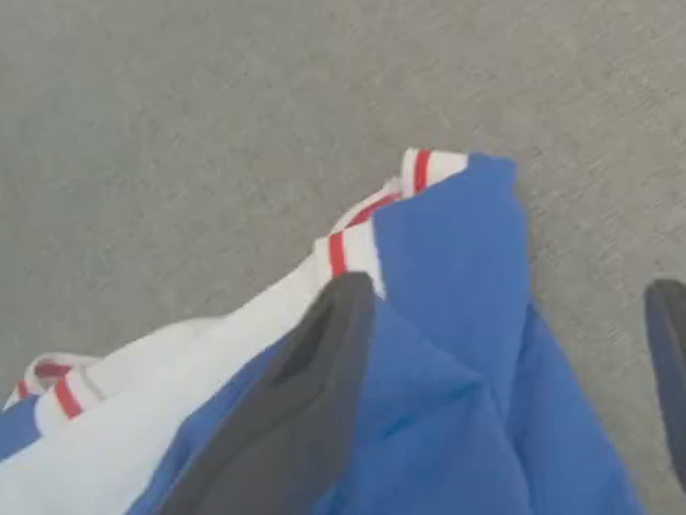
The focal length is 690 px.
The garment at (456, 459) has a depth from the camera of 6.8 in.
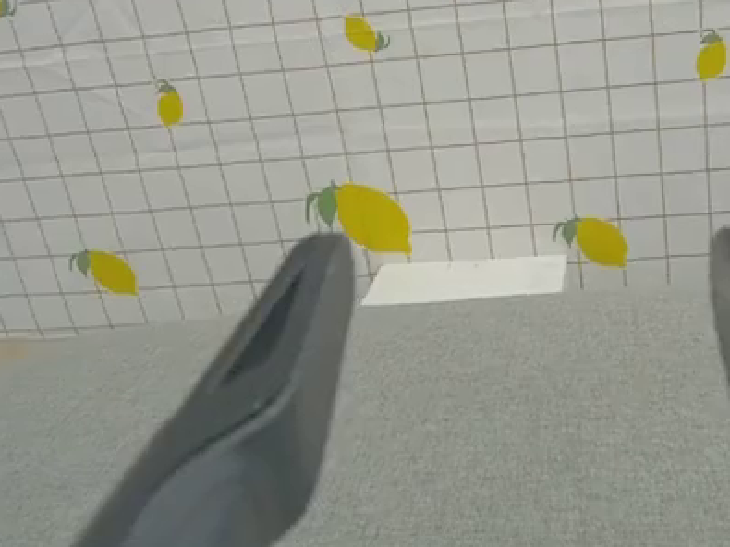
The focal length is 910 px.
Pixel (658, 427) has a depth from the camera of 14.4 in.
